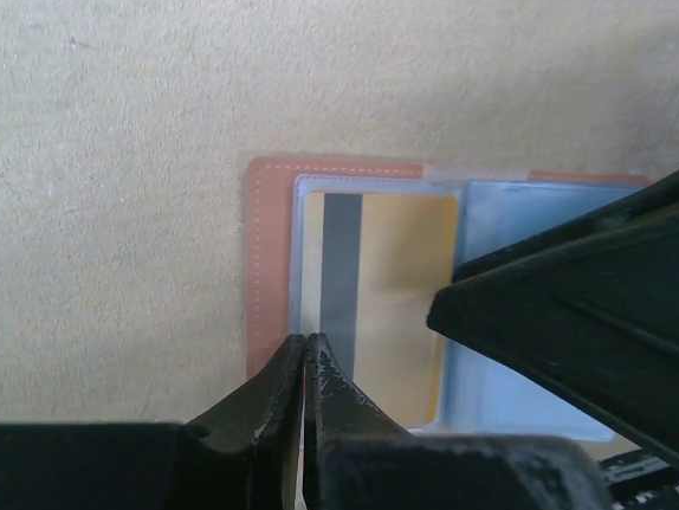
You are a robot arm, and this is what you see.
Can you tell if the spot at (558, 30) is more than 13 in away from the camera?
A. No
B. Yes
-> A.
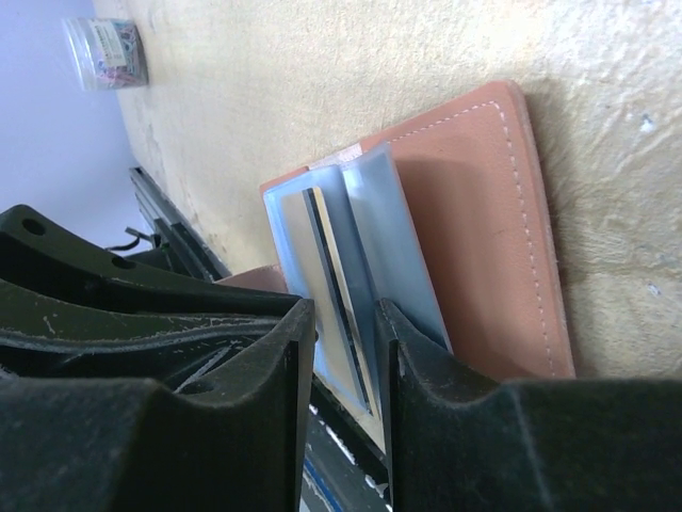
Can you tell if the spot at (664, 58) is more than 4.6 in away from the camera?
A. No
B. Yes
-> A.
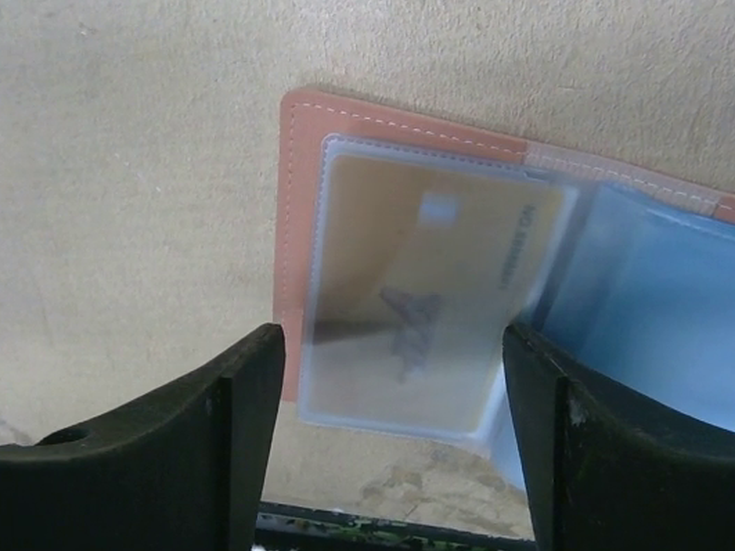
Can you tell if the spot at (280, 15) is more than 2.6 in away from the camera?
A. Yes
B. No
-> A.
